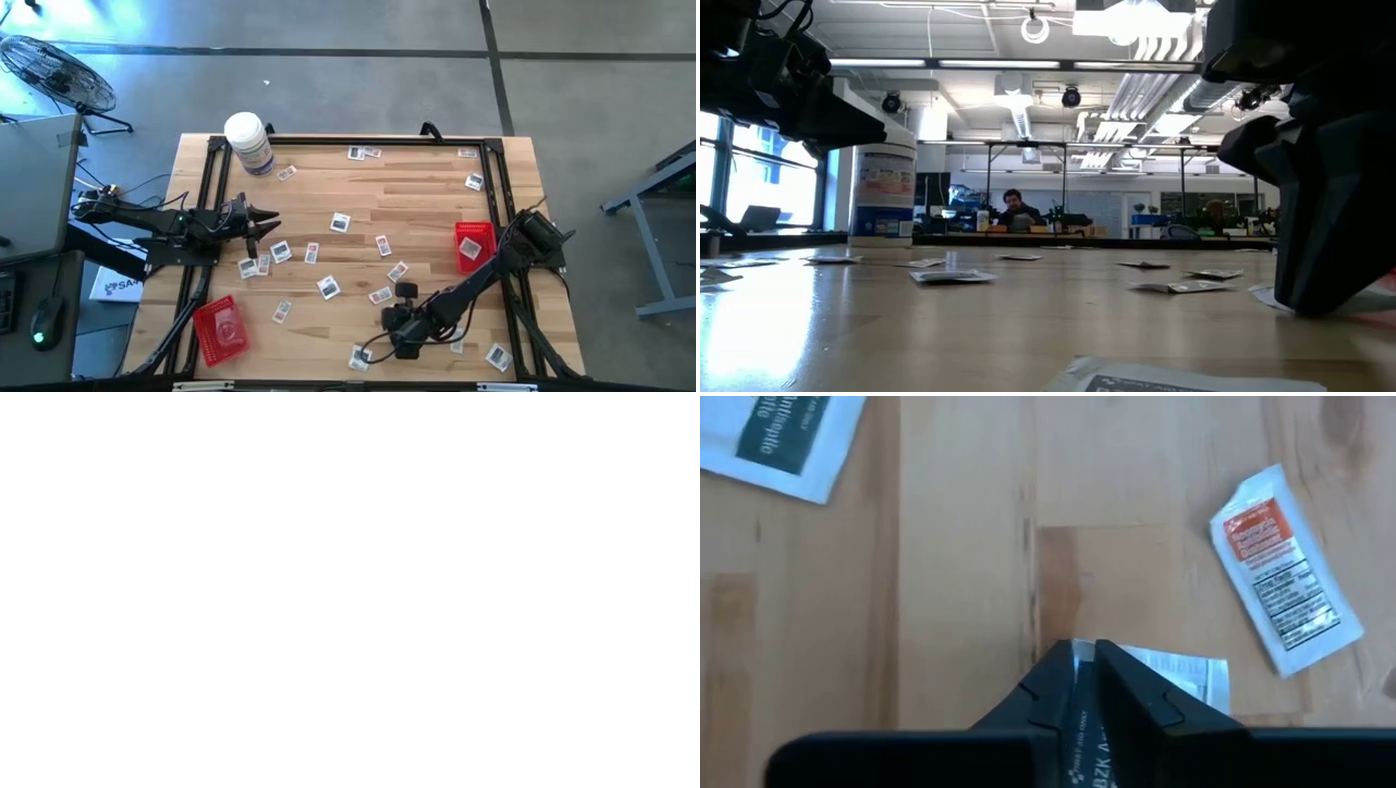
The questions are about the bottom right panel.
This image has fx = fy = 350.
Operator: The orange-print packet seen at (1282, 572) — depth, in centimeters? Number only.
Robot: 11.9
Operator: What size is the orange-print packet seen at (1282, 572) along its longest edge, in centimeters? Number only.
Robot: 6.4
